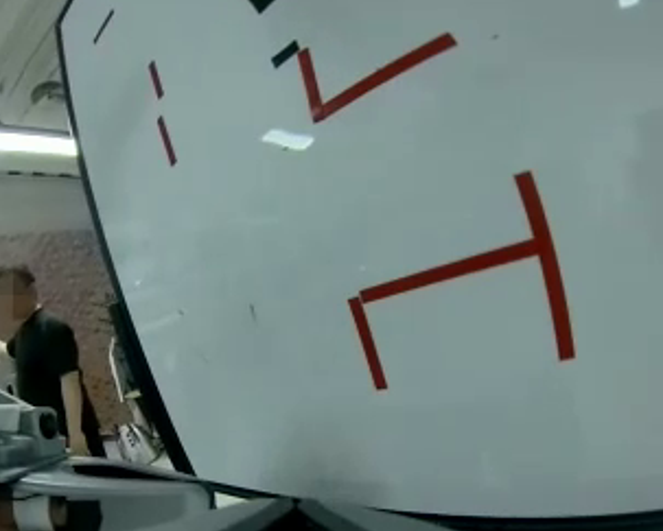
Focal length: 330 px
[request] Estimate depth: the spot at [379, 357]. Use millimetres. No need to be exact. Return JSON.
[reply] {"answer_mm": 259}
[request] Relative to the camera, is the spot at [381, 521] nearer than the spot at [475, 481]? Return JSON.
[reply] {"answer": true}
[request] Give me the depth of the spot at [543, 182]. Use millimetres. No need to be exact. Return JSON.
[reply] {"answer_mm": 193}
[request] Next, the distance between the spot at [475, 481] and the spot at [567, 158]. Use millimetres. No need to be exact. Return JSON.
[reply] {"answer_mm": 248}
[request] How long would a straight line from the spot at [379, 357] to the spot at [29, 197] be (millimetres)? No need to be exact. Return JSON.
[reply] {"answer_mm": 3691}
